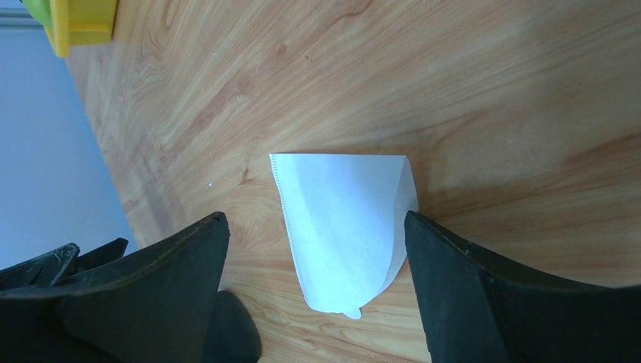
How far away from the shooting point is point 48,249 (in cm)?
66.1

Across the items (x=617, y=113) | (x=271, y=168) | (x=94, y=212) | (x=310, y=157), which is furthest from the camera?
(x=94, y=212)

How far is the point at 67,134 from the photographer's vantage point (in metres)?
0.717

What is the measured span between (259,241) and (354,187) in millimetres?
140

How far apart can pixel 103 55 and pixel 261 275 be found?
0.417 m

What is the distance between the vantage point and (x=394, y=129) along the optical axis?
0.484ft

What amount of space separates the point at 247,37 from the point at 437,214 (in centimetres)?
15.8

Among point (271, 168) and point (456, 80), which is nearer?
point (456, 80)

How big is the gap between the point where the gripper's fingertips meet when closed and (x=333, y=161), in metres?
0.041

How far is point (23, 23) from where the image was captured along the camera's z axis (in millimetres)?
708

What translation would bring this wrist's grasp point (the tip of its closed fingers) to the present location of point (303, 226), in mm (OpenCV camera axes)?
(-3, 12, 61)

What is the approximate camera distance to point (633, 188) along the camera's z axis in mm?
94

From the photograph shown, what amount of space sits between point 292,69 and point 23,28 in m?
0.870

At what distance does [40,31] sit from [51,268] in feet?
2.203

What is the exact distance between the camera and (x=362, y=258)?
179 millimetres

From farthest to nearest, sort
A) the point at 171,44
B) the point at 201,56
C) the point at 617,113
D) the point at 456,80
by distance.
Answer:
the point at 171,44, the point at 201,56, the point at 456,80, the point at 617,113

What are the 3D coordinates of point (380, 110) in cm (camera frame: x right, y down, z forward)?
(2.9, -3.2, 15.0)

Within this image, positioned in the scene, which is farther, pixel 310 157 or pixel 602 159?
pixel 310 157

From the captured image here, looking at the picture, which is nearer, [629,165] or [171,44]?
[629,165]

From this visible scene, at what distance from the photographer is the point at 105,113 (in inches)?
22.58

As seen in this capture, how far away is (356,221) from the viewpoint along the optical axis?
173 millimetres

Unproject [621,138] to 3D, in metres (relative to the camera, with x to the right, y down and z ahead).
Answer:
(0.088, -0.012, 0.092)

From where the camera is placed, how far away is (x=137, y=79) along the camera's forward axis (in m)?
0.388

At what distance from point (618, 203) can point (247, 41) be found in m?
0.200

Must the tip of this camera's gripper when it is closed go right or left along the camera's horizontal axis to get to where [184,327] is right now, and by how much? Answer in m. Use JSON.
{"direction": "left", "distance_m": 0.035}

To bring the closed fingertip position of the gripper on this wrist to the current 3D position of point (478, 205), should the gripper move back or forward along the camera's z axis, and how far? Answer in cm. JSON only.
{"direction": "back", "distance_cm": 2.0}

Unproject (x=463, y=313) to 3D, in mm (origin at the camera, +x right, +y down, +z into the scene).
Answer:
(40, 37, 89)
